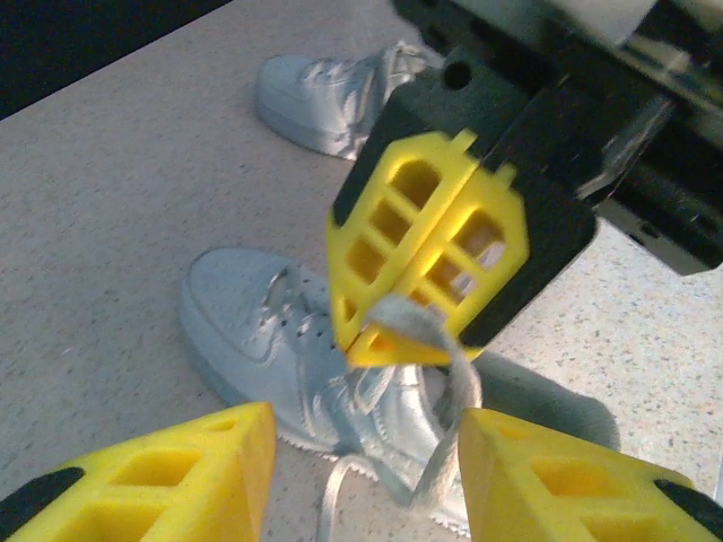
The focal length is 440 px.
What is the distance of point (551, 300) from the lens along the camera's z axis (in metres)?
0.36

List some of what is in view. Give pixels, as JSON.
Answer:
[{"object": "flat pale lace", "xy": [452, 373]}]

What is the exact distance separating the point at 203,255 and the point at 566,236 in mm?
272

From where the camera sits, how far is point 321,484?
273 millimetres

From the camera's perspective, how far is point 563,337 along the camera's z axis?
33.8 centimetres

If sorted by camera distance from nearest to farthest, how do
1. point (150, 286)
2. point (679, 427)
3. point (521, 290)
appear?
point (521, 290) → point (679, 427) → point (150, 286)

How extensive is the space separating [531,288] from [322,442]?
20.6 centimetres

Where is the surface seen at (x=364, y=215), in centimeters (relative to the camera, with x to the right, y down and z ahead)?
(0.1, -1.3, 10.5)

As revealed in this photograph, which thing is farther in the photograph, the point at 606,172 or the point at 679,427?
the point at 679,427

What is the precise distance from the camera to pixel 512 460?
68mm

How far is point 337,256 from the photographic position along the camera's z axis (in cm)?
11.4

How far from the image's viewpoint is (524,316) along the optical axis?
34.7 cm

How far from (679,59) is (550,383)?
17.5cm

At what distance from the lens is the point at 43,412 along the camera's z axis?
29.0cm

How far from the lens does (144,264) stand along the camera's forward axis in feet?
1.19

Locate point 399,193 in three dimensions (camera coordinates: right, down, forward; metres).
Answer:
(0.009, -0.018, 0.101)

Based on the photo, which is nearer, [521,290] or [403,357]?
[521,290]

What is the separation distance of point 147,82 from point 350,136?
277mm
